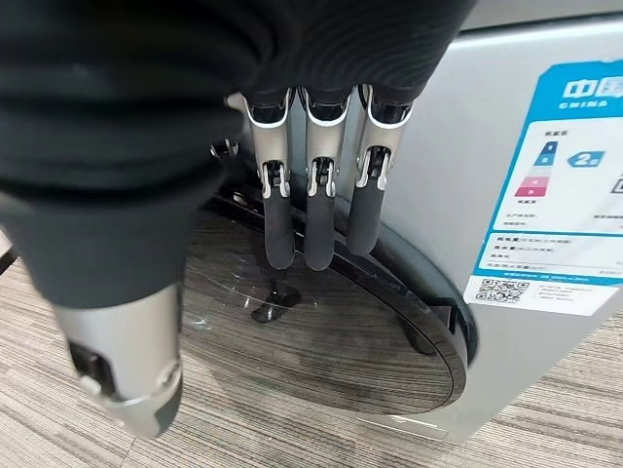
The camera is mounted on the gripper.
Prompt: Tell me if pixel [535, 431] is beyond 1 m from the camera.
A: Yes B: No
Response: B

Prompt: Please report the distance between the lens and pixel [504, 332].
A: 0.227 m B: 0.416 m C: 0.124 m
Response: A

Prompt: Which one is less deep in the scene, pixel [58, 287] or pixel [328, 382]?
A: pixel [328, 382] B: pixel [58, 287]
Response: B

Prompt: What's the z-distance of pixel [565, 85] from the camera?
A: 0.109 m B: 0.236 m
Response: A

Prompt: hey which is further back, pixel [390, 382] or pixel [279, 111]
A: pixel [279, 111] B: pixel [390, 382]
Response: B

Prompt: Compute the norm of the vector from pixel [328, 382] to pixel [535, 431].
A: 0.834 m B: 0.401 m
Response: B

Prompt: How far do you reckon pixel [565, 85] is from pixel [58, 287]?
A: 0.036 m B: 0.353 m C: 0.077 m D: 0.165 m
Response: D

